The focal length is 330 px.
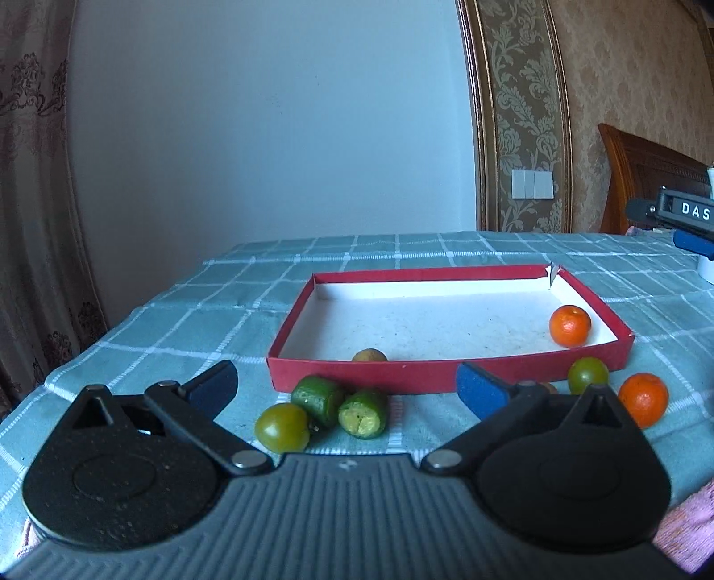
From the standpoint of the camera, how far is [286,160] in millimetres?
835

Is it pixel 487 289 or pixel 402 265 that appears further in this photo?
pixel 402 265

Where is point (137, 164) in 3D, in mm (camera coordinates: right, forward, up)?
(-595, 767, 337)

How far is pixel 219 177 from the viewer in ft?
2.705

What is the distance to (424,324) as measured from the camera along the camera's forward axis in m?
0.326

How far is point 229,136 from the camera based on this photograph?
79.3cm

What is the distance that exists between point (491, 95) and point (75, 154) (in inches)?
48.64

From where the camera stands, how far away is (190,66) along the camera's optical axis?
27.83 inches

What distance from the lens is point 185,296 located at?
0.457 meters

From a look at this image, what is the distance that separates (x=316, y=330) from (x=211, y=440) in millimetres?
264

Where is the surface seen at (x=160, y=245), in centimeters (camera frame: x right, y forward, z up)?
(-54.0, 85.2, 10.8)

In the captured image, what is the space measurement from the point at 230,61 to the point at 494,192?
2.699 ft

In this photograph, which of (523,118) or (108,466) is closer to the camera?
(108,466)

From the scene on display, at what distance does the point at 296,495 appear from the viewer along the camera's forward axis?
4.9cm

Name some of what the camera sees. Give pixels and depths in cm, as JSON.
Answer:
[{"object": "green tomato", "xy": [281, 427], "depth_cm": 17.8}, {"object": "orange", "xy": [569, 326], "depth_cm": 24.5}, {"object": "teal checked tablecloth", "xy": [179, 321], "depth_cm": 37.5}, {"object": "small tan fruit", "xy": [370, 356], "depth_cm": 23.8}, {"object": "shallow red box", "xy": [446, 377], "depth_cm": 21.8}]

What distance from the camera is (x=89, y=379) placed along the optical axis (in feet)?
0.833

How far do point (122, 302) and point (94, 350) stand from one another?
2.273 feet

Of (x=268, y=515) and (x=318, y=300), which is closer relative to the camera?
(x=268, y=515)
